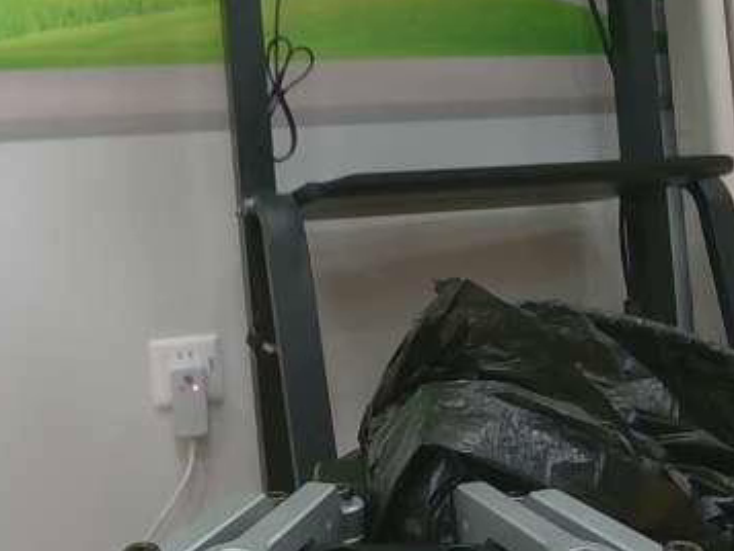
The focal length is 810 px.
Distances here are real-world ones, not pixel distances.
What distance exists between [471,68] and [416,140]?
0.131 meters

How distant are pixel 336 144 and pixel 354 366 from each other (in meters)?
0.294

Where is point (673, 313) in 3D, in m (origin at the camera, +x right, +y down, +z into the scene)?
(0.394, 0.050, 1.058)

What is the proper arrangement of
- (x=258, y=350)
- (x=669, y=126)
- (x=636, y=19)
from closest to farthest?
(x=258, y=350), (x=636, y=19), (x=669, y=126)

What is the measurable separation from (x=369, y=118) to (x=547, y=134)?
264 mm

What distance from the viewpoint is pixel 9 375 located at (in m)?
0.951

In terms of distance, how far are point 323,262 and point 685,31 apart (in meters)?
0.584

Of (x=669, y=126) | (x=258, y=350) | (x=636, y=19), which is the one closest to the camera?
(x=258, y=350)

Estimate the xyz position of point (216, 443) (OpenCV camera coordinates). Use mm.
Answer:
(-191, 213, 1019)

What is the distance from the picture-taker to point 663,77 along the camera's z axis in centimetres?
120.0

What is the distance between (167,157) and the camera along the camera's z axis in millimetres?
1007

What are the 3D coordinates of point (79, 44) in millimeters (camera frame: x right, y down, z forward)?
(-351, -281, 978)

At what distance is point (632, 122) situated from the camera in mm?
1074

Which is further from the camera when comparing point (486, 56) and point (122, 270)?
point (486, 56)

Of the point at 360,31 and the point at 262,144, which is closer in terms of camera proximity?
the point at 262,144

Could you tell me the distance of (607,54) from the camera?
3.630ft

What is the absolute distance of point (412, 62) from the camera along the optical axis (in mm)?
1101

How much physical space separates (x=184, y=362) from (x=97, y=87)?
1.159 ft

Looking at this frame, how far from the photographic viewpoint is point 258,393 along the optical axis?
91.4cm

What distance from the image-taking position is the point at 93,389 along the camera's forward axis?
3.209 feet

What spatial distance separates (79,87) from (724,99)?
32.40 inches

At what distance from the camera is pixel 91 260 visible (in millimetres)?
979

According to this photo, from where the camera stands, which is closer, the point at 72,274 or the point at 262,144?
the point at 262,144
